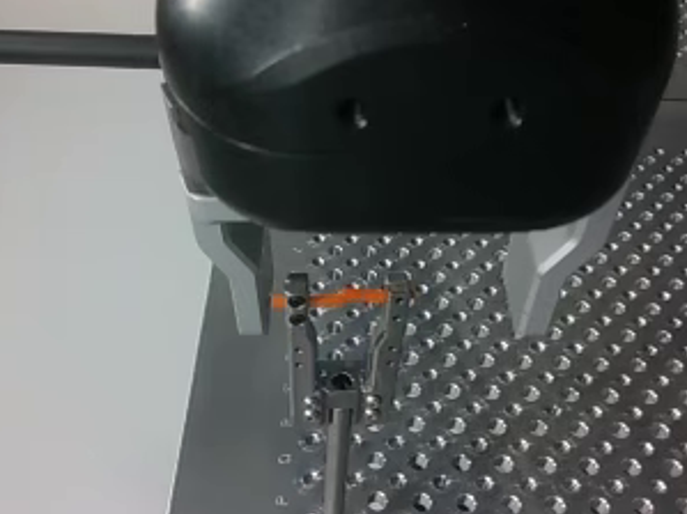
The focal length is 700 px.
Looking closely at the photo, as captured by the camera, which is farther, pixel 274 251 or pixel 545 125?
pixel 274 251

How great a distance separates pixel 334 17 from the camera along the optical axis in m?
0.07

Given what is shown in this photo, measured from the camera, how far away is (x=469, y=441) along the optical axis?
0.34 m

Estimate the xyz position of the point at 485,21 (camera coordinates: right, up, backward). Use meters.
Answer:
(0.014, 0.023, -0.070)

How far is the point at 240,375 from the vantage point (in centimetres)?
35.7

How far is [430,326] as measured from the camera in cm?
38.4

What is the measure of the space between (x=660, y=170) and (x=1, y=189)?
1.503 feet

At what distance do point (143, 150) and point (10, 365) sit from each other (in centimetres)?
20.9

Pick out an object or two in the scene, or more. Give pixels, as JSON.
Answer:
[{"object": "orange band", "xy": [352, 299]}]

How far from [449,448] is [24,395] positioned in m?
0.22

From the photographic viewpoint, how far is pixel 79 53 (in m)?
0.64

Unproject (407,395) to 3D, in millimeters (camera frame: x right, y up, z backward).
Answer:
(33, -72, -356)

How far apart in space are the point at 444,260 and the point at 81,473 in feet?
0.76

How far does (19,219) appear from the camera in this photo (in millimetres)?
465

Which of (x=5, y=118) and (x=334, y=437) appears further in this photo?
(x=5, y=118)

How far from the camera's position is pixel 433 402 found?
1.148ft

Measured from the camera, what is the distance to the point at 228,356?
14.38 inches

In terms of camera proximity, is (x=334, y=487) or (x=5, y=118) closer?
(x=334, y=487)
